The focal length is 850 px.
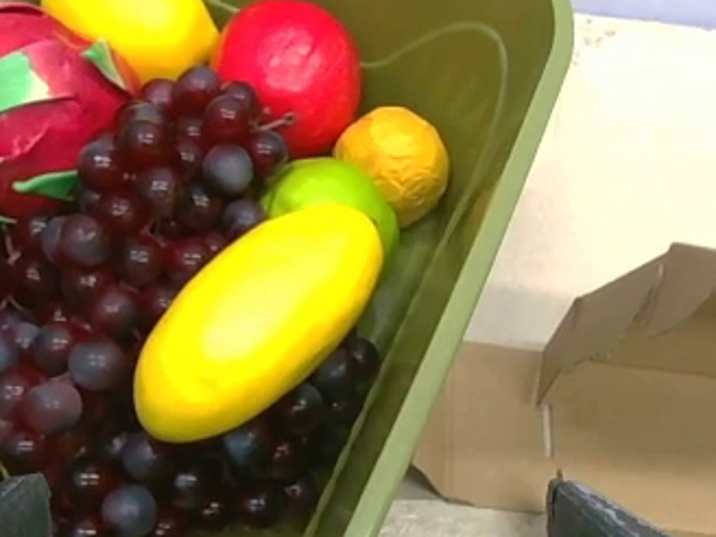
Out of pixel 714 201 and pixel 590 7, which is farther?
pixel 590 7

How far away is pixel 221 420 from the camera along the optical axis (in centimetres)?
28.9

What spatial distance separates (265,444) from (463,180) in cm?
17.3

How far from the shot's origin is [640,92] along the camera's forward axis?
0.579 meters

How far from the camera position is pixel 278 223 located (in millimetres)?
325

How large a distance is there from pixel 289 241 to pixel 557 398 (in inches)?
7.97

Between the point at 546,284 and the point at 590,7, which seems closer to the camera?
the point at 546,284

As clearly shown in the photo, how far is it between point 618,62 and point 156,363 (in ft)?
1.394

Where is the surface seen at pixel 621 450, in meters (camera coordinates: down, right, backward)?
(0.095, 0.137, -0.438)

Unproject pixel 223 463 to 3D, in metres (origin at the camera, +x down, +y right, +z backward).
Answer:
(0.076, -0.052, -0.325)

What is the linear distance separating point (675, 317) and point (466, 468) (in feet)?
0.456

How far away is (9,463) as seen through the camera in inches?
11.92

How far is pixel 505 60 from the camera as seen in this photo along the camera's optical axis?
385 mm

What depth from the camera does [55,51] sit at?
1.175 feet

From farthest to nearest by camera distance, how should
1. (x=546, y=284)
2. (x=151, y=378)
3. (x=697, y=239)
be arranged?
(x=697, y=239), (x=546, y=284), (x=151, y=378)

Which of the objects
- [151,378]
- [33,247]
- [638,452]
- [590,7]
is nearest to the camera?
[151,378]

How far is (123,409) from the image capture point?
0.317 m

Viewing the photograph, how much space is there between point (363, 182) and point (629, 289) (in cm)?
12.5

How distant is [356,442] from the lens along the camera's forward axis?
1.122 feet

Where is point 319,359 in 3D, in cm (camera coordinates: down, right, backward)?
(3.4, -1.4, -31.6)

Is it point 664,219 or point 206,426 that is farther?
point 664,219

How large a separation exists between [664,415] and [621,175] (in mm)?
160

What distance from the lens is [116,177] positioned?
0.342 m
